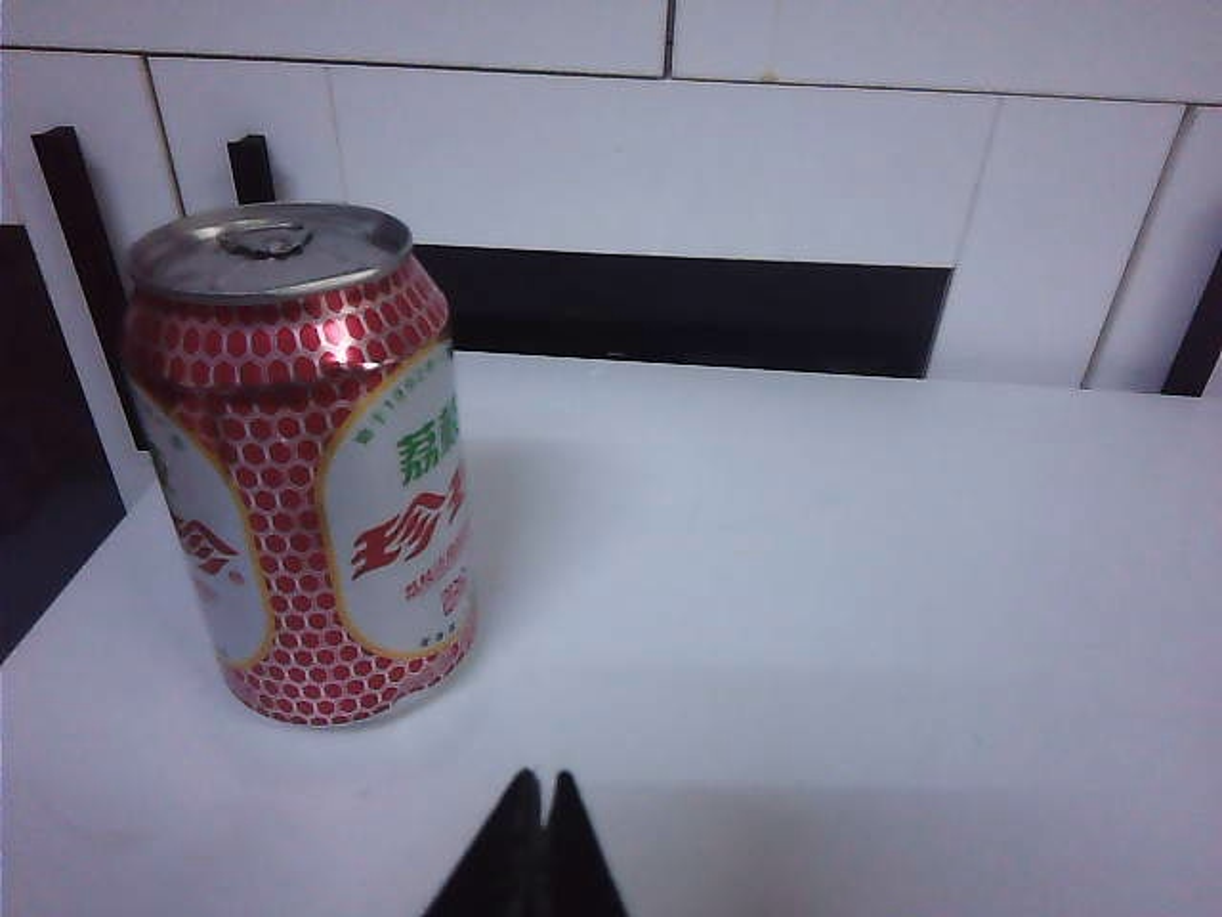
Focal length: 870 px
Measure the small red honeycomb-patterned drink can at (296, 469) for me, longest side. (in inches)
4.7
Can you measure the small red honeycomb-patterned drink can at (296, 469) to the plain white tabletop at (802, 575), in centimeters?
15.9
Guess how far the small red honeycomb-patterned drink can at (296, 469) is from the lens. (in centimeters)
16.8
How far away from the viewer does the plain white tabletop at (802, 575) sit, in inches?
10.6
